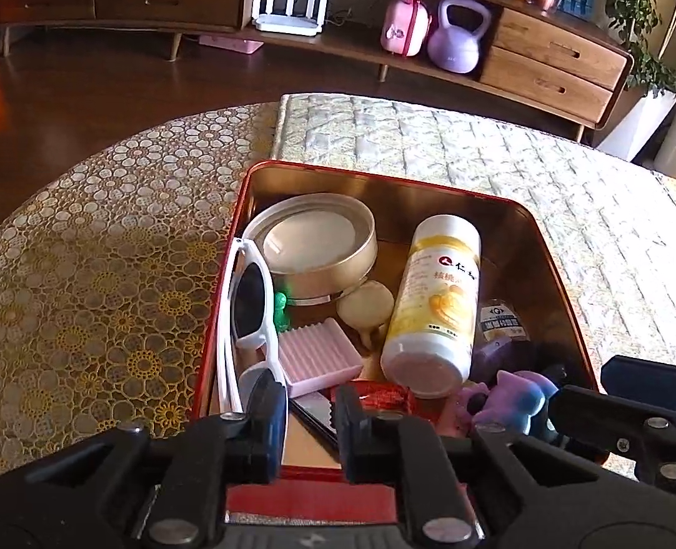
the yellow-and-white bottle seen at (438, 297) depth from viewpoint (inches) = 9.0
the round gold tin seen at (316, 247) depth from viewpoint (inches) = 9.7
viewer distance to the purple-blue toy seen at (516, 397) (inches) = 7.6
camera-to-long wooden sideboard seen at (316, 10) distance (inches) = 58.7
